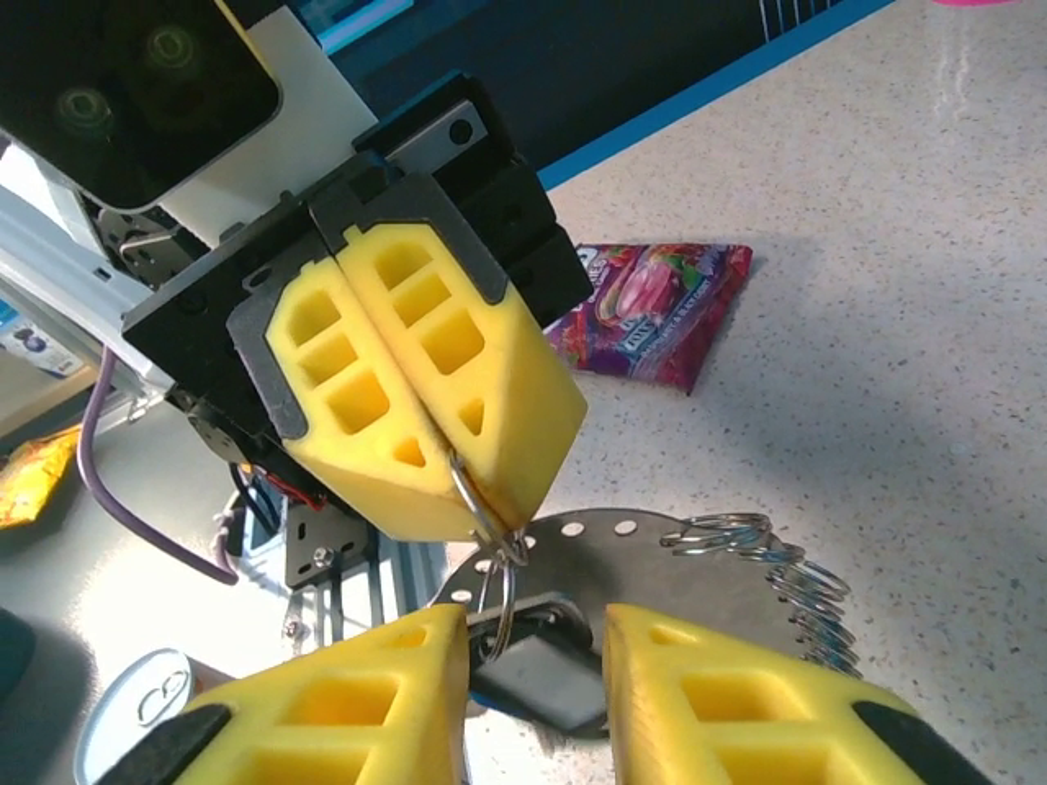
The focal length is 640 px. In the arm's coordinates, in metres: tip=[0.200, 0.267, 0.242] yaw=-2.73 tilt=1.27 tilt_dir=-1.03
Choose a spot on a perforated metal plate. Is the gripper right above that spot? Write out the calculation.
Perforated metal plate: at (619, 547)
Where the gripper would land: below the picture
Error right in the picture ~ 0.011 m
Error up in the picture ~ 0.019 m
Picture right, in the arm's axes = (cos(yaw), sin(yaw)) = (cos(-2.73), sin(-2.73)) = (-0.916, -0.400)
Picture up, in the arm's axes = (-sin(yaw), cos(yaw)) = (0.400, -0.916)
Move = error right * picture right + error up * picture up = 0.011 * (-0.916, -0.400) + 0.019 * (0.400, -0.916) = (-0.002, -0.022) m
Target = tip + move = (0.200, 0.267) + (-0.002, -0.022) = (0.198, 0.245) m
Length of the move = sqrt((-0.002)**2 + (-0.022)**2) = 0.022 m
Lined up (within 0.02 m)? 0.022 >= 0.02, so no
